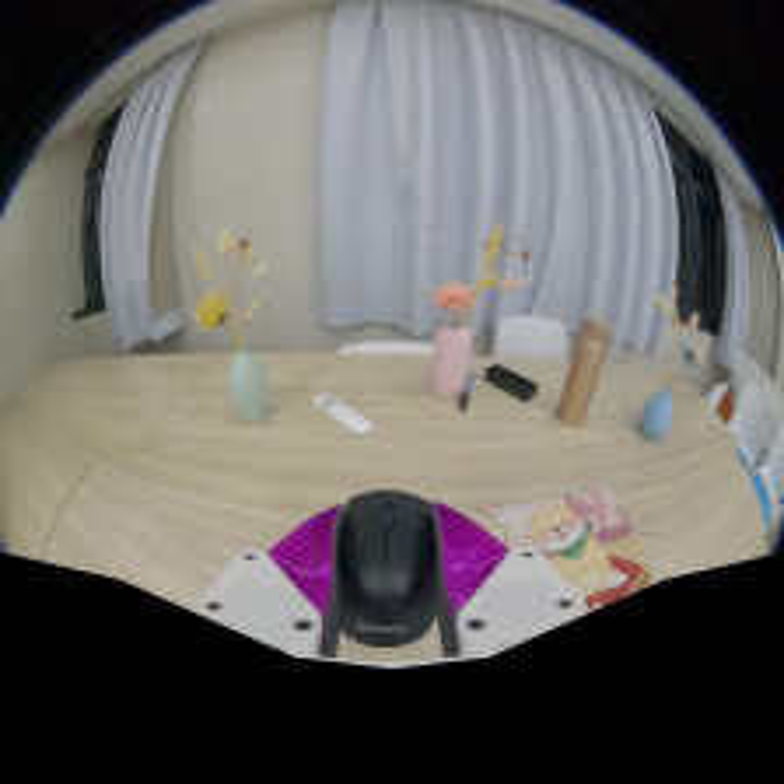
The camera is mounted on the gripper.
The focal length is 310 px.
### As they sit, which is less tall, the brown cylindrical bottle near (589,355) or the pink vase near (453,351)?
The pink vase

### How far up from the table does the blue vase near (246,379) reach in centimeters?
Approx. 13.0 centimetres

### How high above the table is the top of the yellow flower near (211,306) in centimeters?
Approx. 23.5 centimetres

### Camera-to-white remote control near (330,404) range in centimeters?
Approx. 56.9 centimetres

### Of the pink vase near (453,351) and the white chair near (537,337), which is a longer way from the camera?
The white chair

